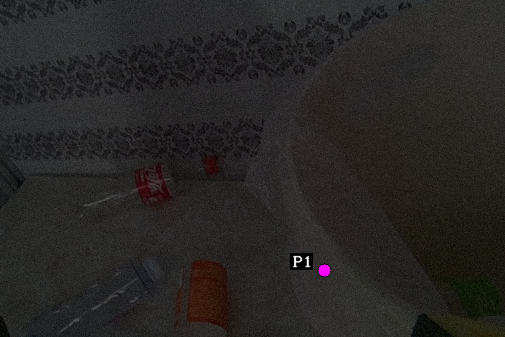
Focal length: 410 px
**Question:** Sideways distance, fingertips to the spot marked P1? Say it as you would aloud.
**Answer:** forty-six millimetres to the right

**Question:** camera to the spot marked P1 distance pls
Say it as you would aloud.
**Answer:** one hundred sixty-four millimetres

